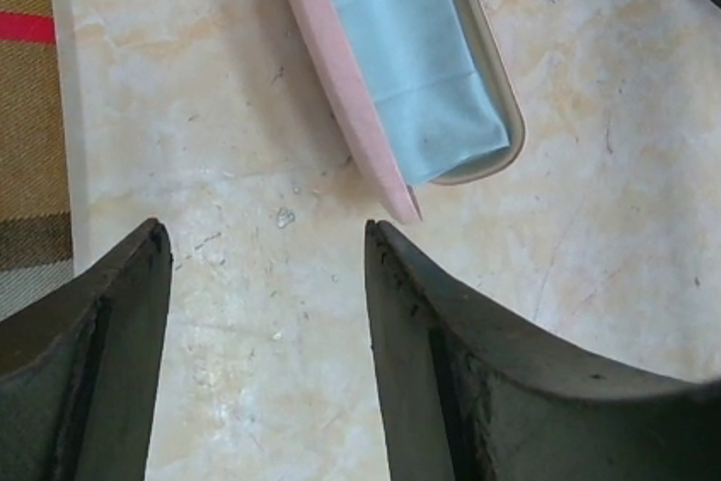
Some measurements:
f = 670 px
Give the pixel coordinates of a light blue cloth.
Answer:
(411, 34)
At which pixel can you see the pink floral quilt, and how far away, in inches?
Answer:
can't see any pink floral quilt
